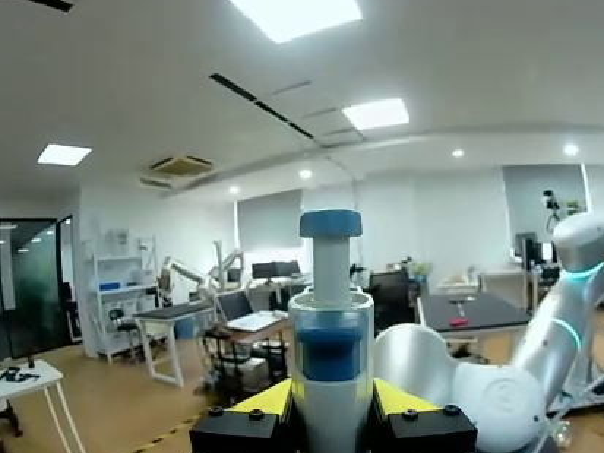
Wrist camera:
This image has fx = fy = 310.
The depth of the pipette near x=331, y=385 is 9 centimetres.
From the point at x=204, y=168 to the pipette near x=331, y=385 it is 454 centimetres.
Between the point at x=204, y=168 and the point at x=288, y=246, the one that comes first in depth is the point at x=204, y=168.
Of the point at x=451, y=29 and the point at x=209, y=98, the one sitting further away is the point at x=209, y=98.
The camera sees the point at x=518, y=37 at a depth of 149 centimetres.
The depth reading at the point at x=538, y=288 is 353 centimetres.
